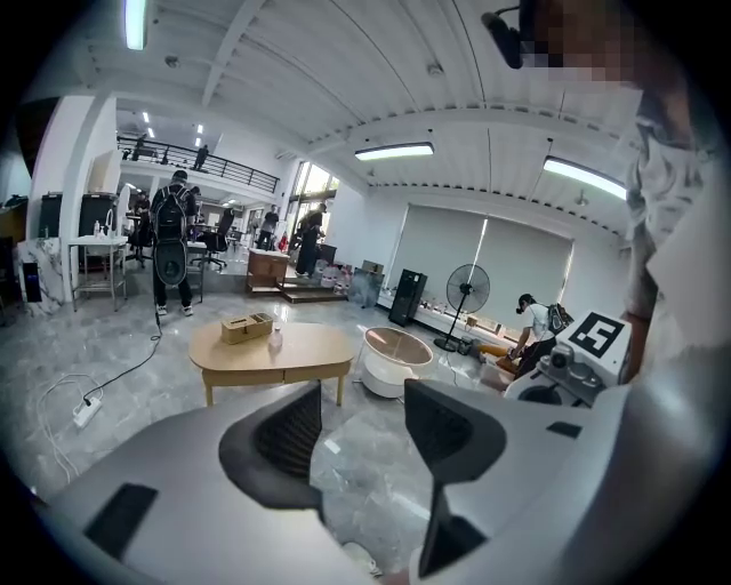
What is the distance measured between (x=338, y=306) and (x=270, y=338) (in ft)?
7.978

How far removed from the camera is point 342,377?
112.8 cm

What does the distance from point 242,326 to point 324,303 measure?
2572 mm

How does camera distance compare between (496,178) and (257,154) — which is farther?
(257,154)

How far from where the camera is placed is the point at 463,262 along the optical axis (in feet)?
10.567

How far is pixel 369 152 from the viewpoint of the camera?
6.837ft

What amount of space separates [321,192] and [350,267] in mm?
3583

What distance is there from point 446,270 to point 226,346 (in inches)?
145.56

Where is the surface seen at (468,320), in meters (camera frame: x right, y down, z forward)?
(2.048, 0.533, 3.092)

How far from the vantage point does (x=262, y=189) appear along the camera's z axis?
22.925ft

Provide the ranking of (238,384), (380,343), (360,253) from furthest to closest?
(360,253) → (380,343) → (238,384)

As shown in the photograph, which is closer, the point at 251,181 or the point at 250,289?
the point at 250,289

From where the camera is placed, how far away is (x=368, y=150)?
81.75 inches

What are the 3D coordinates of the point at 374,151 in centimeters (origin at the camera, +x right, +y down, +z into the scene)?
(12.4, -201.4, 202.8)

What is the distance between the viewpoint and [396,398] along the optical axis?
1.382m

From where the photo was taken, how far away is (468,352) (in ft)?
8.619

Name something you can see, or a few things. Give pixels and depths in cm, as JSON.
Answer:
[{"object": "table", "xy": [314, 353], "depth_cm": 98.7}, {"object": "box", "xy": [246, 328], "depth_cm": 86.4}, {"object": "container", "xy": [275, 335], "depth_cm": 93.3}]

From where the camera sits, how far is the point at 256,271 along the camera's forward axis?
252.1cm
